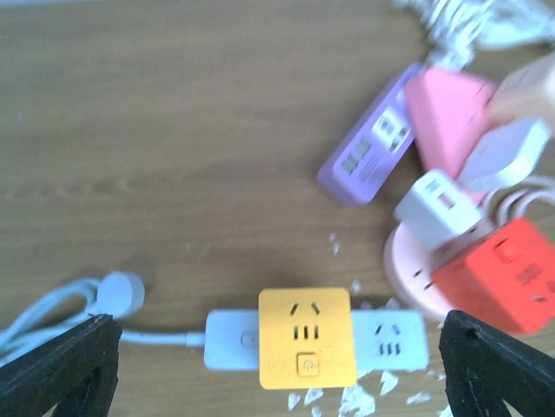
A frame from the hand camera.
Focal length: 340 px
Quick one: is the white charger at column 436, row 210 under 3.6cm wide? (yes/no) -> No
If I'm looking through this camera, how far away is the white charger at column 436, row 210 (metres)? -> 0.248
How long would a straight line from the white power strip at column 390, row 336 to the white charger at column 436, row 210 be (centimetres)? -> 10.3
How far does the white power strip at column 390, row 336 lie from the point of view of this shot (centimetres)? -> 26.4
